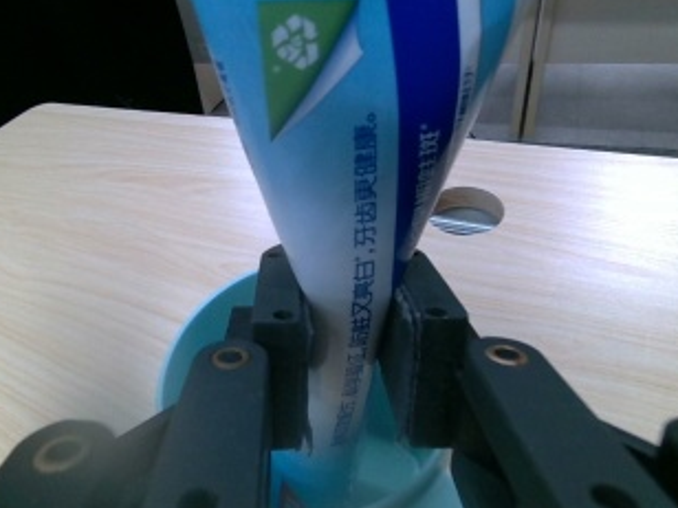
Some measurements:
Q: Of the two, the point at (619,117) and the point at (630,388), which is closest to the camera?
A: The point at (630,388) is nearer the lens.
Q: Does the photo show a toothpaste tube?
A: Yes.
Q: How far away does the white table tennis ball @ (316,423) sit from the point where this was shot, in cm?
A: I can't spot any white table tennis ball.
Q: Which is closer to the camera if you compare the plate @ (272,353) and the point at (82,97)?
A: I can't spot any plate.
